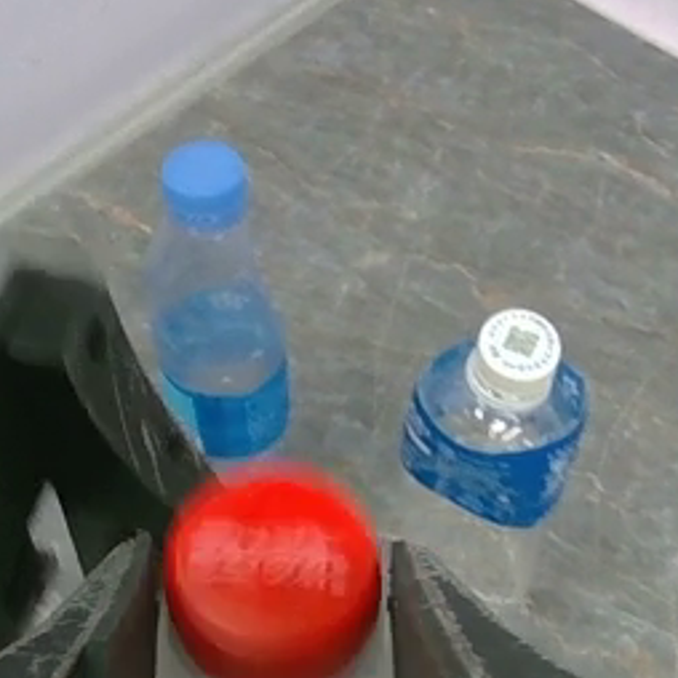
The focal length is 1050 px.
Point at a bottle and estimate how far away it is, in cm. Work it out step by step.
Location: (212, 305)
Edges: (151, 316), (269, 293)
Size in pixels = sqrt((269 - 151)^2 + (316 - 293)^2) = 120 px
Actual size: about 5.3 cm
Distance = focal length * actual size / size in pixels = 1050 * 5.3 / 120 = 46.4 cm
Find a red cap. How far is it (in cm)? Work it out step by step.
Location: (270, 551)
Edges: (166, 580), (380, 580)
Size in pixels = 380 - 166 = 214 px
Actual size: about 2.8 cm
Distance = focal length * actual size / size in pixels = 1050 * 2.8 / 214 = 13.7 cm
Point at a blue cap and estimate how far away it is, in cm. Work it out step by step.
Location: (204, 177)
Edges: (161, 184), (249, 184)
Size in pixels = 249 - 161 = 88 px
Actual size: about 3.3 cm
Distance = focal length * actual size / size in pixels = 1050 * 3.3 / 88 = 39.4 cm
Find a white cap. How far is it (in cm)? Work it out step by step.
Location: (513, 364)
Edges: (497, 404), (534, 313)
Size in pixels = sqrt((534 - 497)^2 + (404 - 313)^2) = 98 px
Actual size: about 3.5 cm
Distance = focal length * actual size / size in pixels = 1050 * 3.5 / 98 = 37.5 cm
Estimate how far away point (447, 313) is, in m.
0.64
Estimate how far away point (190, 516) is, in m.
0.14
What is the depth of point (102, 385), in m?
0.19
